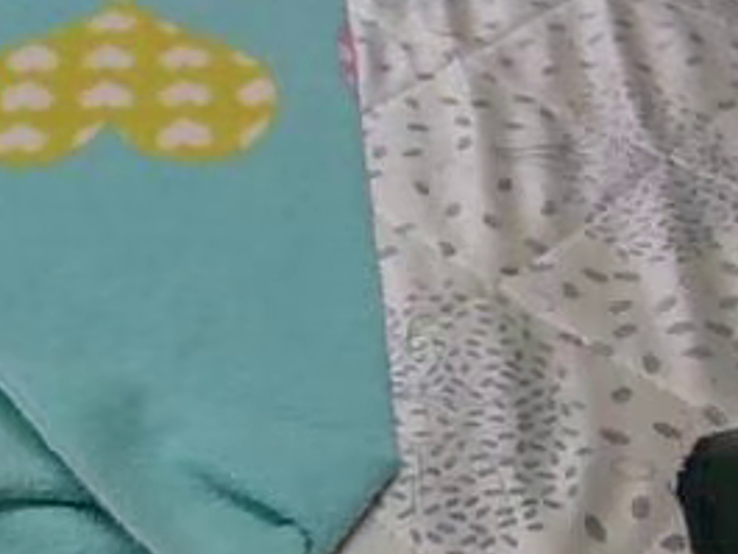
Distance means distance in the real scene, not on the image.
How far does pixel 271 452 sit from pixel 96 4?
0.899ft

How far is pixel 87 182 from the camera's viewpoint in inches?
16.14

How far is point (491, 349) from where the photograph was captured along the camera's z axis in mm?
364

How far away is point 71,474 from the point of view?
0.973ft

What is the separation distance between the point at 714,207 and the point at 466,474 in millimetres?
159

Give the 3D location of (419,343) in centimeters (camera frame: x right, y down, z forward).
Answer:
(1.5, 2.2, 36.3)

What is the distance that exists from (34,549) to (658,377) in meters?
0.194

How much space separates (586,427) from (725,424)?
4.1 cm

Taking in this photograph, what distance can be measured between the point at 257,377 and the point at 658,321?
0.131 m

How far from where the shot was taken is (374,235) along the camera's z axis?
40.3 cm

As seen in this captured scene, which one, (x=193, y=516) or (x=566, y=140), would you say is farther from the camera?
(x=566, y=140)

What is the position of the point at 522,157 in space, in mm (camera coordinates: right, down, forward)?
(55, -43, 442)

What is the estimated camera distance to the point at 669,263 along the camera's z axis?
1.313 feet

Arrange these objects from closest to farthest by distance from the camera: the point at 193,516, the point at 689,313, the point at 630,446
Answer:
the point at 193,516 < the point at 630,446 < the point at 689,313

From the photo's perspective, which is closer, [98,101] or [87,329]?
[87,329]

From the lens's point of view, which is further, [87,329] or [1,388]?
[87,329]

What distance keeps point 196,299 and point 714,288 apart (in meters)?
0.170

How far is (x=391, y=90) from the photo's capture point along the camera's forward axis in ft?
1.547

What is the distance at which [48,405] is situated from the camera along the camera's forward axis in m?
0.315

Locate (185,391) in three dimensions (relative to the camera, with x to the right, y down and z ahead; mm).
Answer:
(-54, 34, 331)

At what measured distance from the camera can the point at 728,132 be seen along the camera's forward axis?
0.460 meters

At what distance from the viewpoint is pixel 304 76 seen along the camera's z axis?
471 mm

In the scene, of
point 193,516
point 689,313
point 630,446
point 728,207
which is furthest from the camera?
point 728,207
